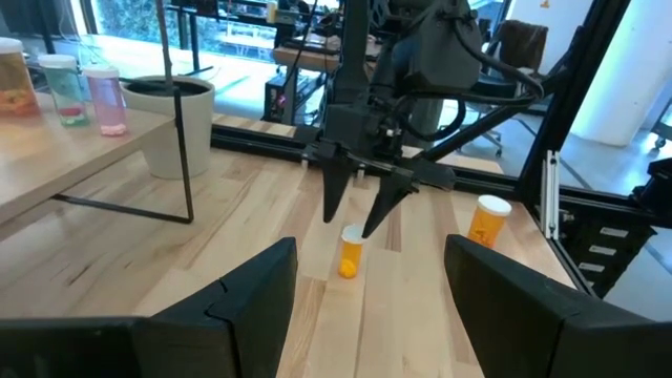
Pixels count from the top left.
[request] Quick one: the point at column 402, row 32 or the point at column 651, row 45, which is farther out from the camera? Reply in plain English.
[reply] The point at column 651, row 45.
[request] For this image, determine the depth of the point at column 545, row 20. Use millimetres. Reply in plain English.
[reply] Looks like 3662 millimeters.
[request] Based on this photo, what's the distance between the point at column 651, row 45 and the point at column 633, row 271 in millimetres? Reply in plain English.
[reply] I get 2540 millimeters.
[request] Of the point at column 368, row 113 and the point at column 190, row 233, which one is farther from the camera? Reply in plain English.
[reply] The point at column 190, row 233.
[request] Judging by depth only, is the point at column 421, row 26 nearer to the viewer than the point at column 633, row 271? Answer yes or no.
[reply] yes
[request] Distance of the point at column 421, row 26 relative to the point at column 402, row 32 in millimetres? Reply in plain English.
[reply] It's about 45 millimeters.
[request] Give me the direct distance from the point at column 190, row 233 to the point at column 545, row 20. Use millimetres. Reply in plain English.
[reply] They're about 4472 millimeters apart.
